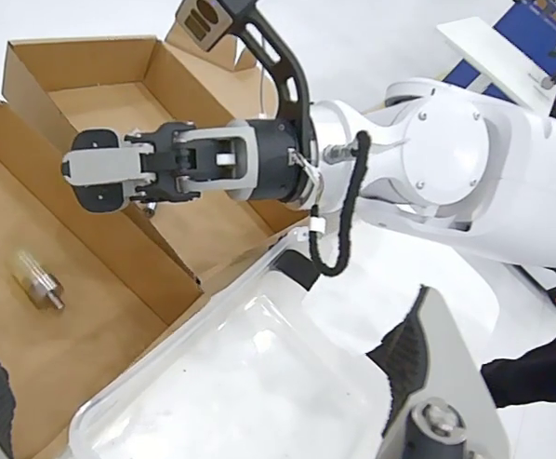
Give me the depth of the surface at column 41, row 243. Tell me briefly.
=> It's about 36.6 centimeters away.
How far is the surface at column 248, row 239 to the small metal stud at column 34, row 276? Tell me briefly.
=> My estimate is 25.5 centimeters.
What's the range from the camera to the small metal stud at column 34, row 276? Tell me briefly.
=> Approximately 33.0 centimeters.
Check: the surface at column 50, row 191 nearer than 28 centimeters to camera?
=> no
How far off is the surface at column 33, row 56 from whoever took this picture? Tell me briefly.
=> The camera is 43.0 centimeters from the surface at column 33, row 56.
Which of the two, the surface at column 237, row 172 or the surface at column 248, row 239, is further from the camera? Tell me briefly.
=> The surface at column 248, row 239 is further away.
